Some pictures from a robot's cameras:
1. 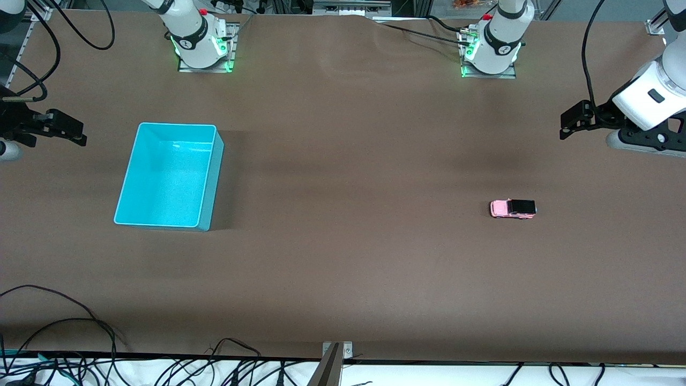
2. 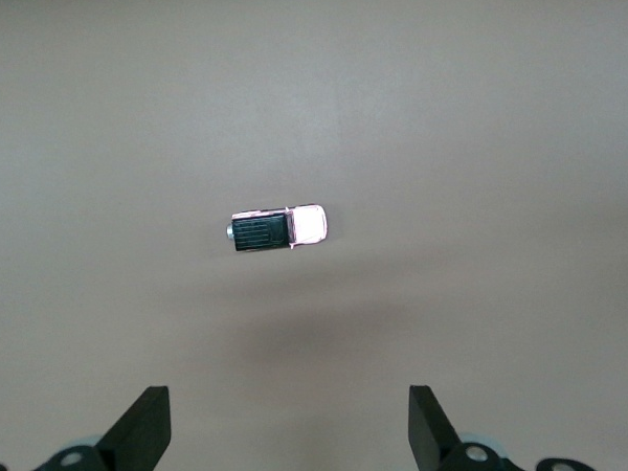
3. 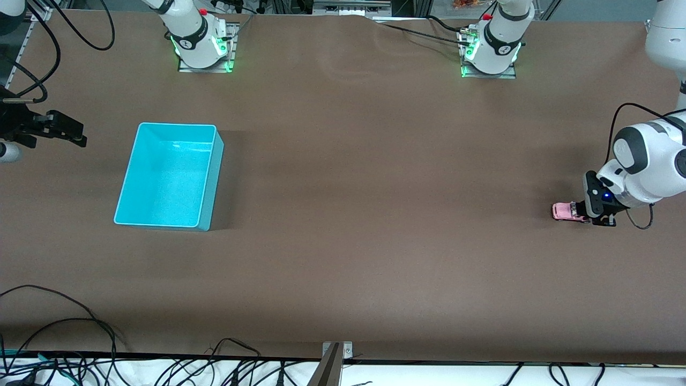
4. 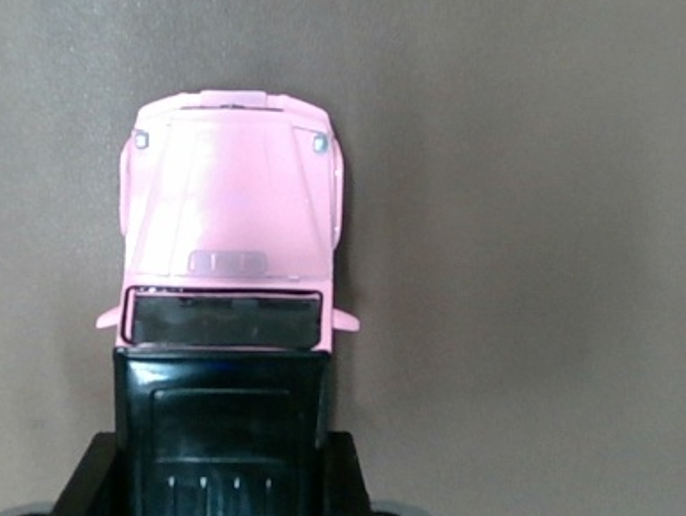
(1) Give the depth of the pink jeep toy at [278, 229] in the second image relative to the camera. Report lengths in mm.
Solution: I'd estimate 528 millimeters.
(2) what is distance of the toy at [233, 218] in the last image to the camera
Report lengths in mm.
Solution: The depth is 140 millimeters.
